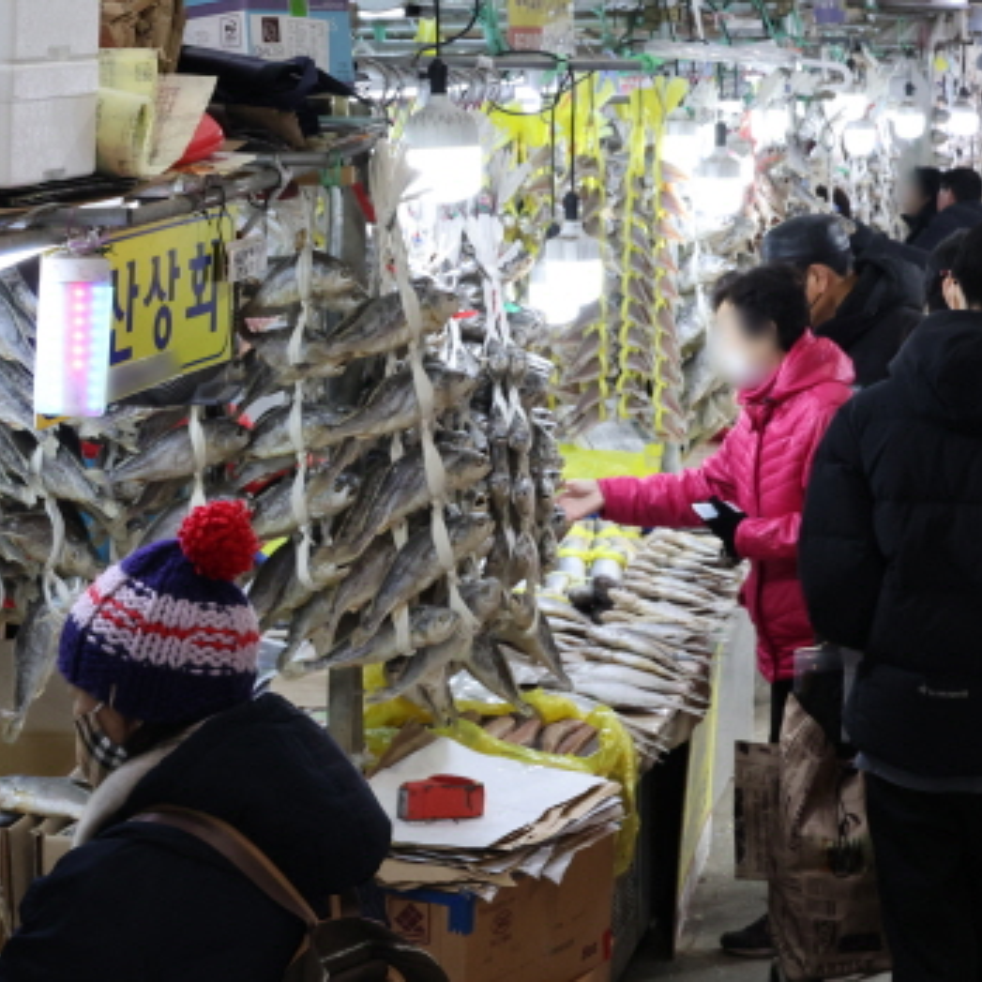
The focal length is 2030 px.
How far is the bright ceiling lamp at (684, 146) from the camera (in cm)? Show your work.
Endpoints: (685, 119), (685, 173)
Real span ≈ 22.7 cm
Span in pixels = 173 − 119 = 54 px
Distance from the camera = focal length × real span ÷ span in pixels = 2030 × 22.7 ÷ 54 = 853.4 cm
